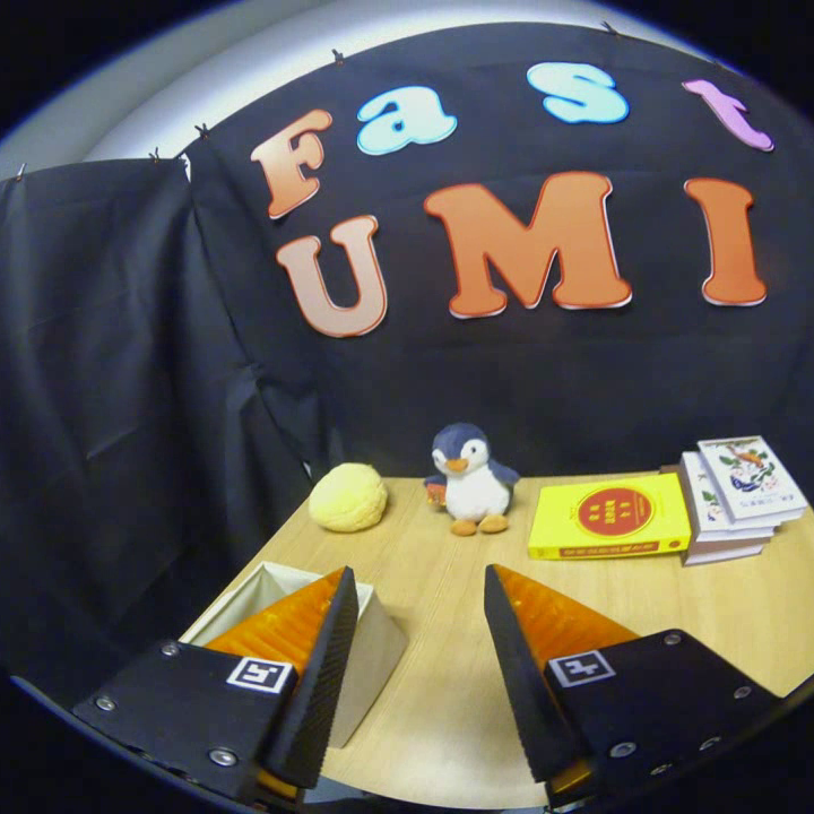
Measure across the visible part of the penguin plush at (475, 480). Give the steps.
Physical span ≈ 13.9 cm
Opposite edges: (437, 474), (512, 486)
Span in the image = √((512 - 437)² + (486 - 474)²) = 76 px
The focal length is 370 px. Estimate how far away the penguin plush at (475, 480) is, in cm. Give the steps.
Distance = focal length · physical span / span in the image = 370 · 13.9 / 76 = 67.7 cm
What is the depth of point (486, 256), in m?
0.64
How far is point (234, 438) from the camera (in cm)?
102.4
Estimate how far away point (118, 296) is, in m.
0.72
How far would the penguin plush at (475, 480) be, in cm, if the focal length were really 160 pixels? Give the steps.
Distance = focal length · physical span / span in the image = 160 · 13.9 / 76 = 29.3 cm
